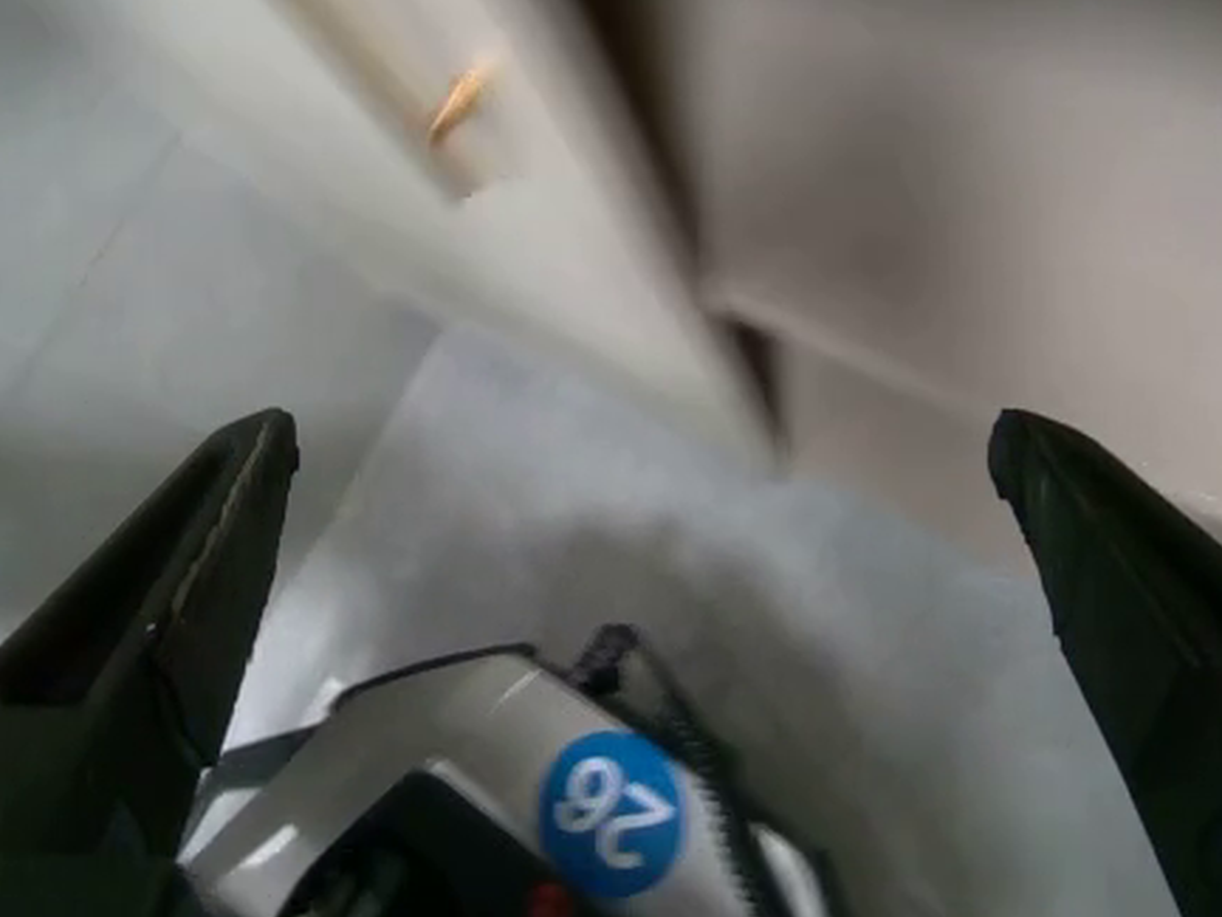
The physical width of the round blue sticker at 613,808 comes out to 8.9 centimeters.
